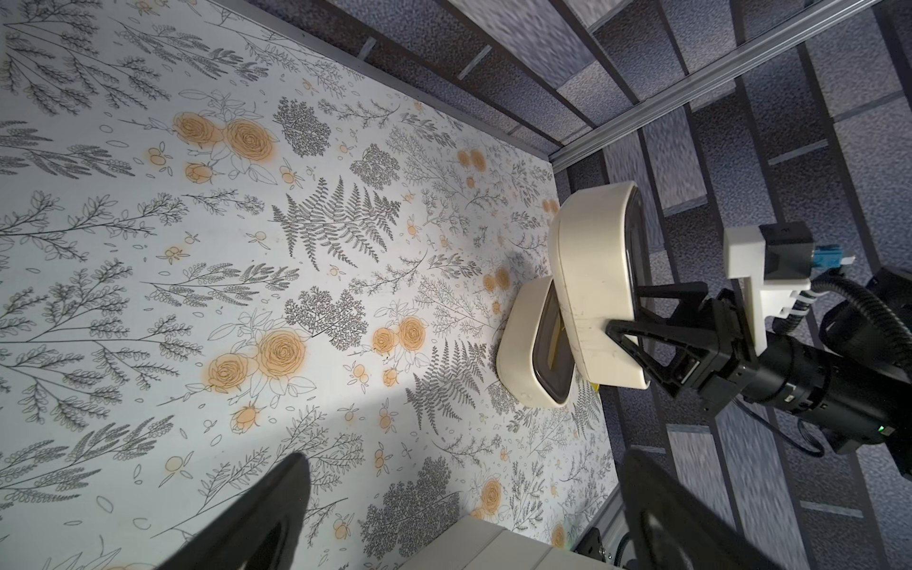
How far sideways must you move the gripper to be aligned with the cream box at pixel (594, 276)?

From here, 12.2 cm right.

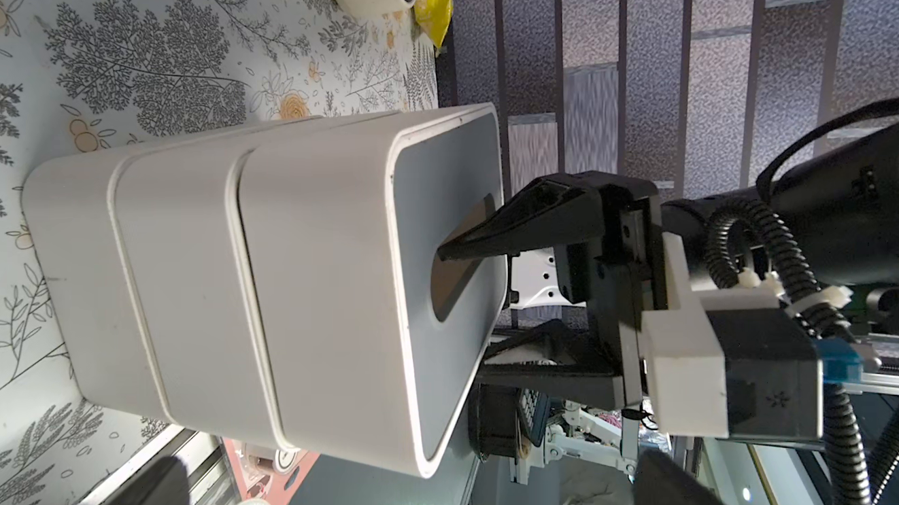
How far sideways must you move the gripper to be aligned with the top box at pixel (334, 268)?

From here, 2.3 cm left.

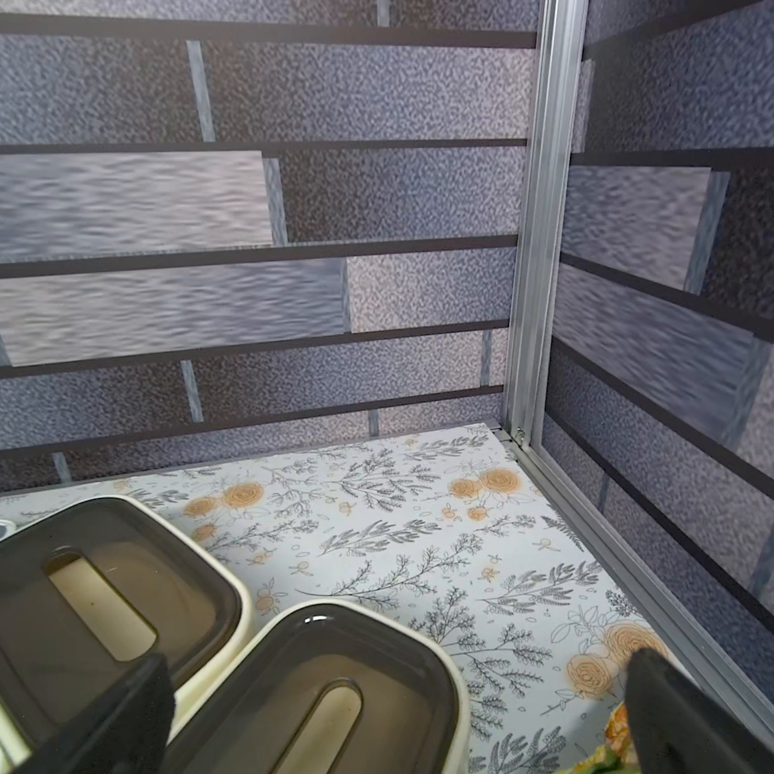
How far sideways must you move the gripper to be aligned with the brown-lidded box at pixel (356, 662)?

From here, 2.0 cm left.

